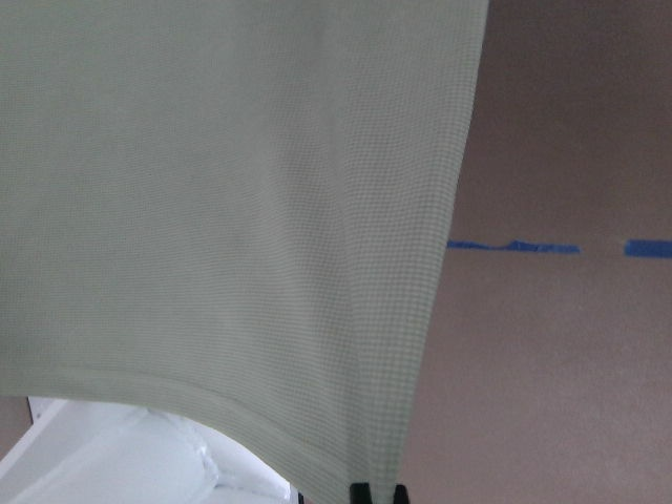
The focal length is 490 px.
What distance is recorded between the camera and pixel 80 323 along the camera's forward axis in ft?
0.91

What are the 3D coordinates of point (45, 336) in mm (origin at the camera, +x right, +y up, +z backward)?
(-174, -52, -290)

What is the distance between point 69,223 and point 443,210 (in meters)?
0.23

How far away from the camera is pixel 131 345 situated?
25.8 cm

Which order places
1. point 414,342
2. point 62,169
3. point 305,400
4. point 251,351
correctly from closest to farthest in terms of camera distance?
1. point 414,342
2. point 305,400
3. point 251,351
4. point 62,169

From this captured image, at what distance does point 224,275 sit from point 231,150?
0.220ft

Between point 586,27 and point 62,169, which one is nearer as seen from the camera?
point 586,27

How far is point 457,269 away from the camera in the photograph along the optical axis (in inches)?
11.99

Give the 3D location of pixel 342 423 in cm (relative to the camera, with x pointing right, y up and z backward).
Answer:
(0.2, -6.1, -17.1)

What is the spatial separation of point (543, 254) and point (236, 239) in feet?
0.58

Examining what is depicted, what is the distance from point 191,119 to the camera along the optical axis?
275 mm

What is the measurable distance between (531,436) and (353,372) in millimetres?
198

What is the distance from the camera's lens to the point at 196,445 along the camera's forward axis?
1.299 ft

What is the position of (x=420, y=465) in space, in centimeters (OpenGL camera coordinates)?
(5.9, -15.2, -34.2)

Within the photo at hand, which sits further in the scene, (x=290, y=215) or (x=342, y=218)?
(x=290, y=215)

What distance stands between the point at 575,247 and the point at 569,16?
4.95 inches

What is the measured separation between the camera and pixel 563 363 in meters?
0.30

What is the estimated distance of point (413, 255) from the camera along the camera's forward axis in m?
0.17

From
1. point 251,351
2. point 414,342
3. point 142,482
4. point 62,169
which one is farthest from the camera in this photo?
point 142,482

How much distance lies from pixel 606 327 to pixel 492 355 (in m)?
0.07

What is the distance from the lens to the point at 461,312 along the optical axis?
12.18 inches

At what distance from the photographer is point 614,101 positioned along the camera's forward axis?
0.26 metres

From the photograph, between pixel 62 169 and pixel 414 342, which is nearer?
pixel 414 342
